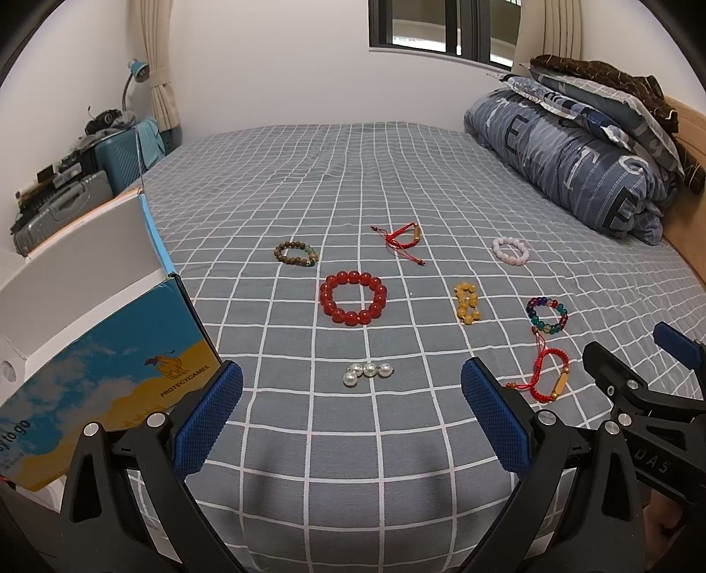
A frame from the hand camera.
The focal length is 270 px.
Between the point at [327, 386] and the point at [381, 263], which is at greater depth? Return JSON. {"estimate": "point at [381, 263]"}
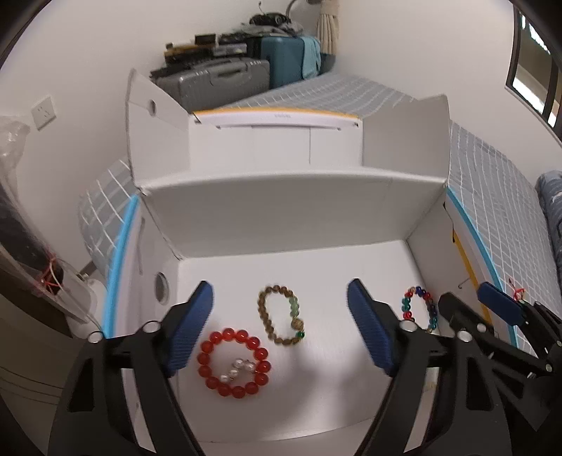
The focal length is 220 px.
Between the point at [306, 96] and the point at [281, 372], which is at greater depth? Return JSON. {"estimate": "point at [306, 96]"}
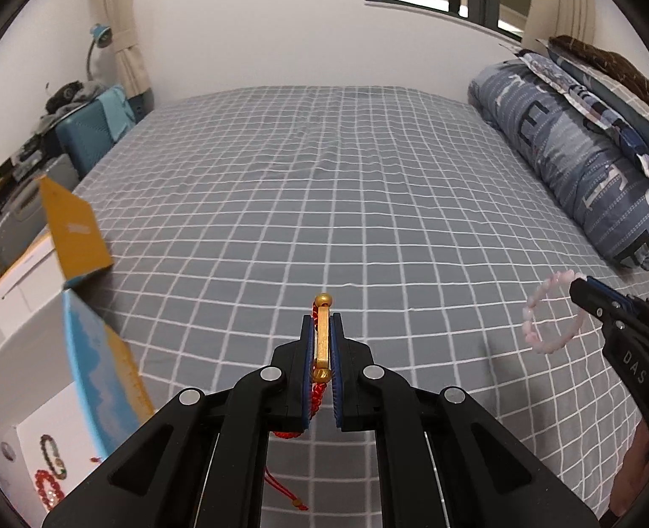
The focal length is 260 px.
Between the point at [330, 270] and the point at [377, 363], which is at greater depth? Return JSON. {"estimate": "point at [330, 270]"}
